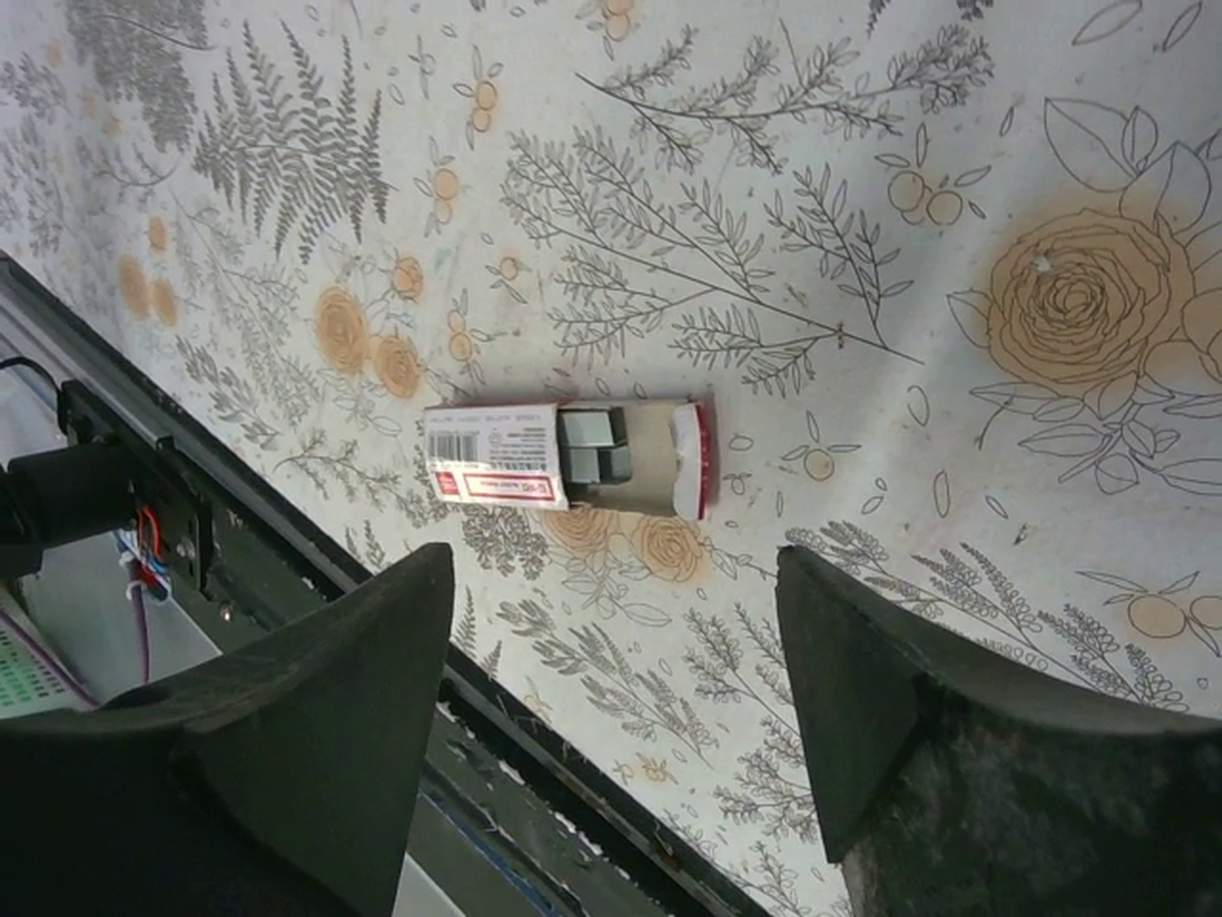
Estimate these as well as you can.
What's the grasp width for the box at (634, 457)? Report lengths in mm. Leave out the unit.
37

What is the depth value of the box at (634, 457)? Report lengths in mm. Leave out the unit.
258

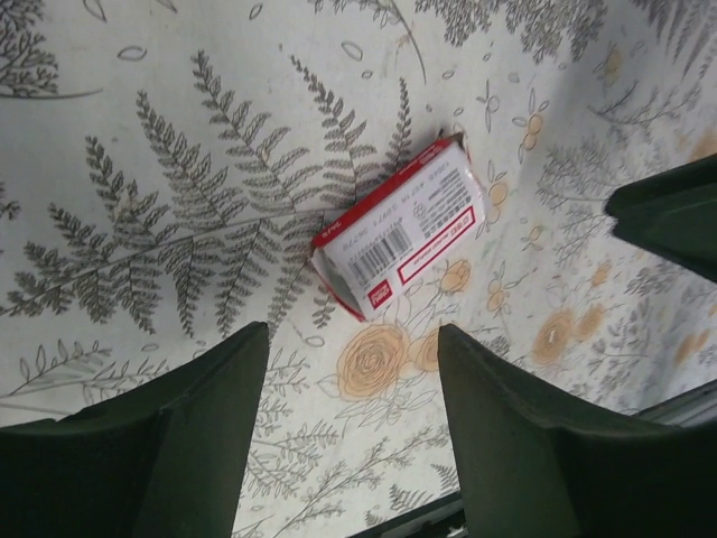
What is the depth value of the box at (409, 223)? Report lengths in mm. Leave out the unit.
162

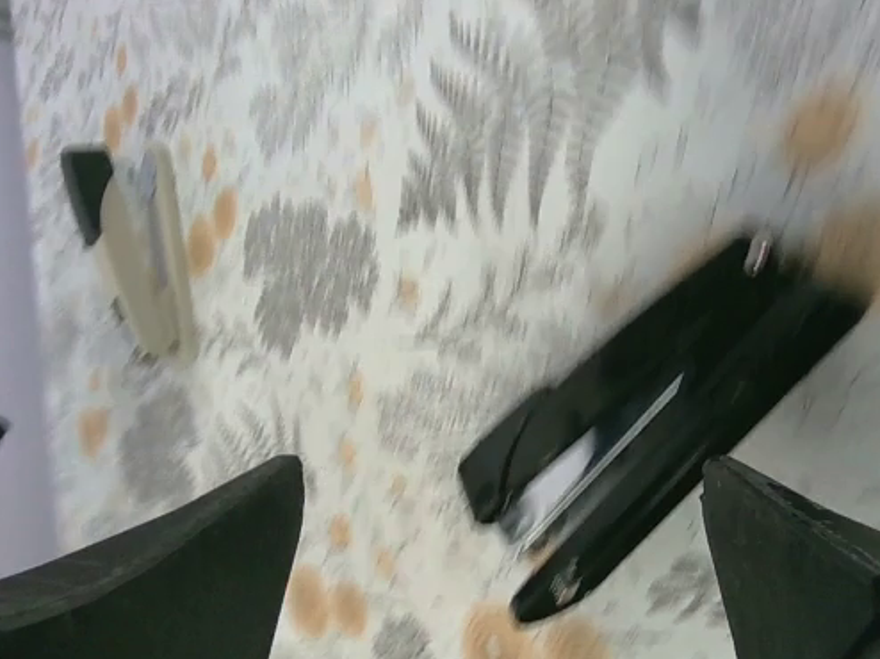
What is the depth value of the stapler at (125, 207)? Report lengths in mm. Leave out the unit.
450

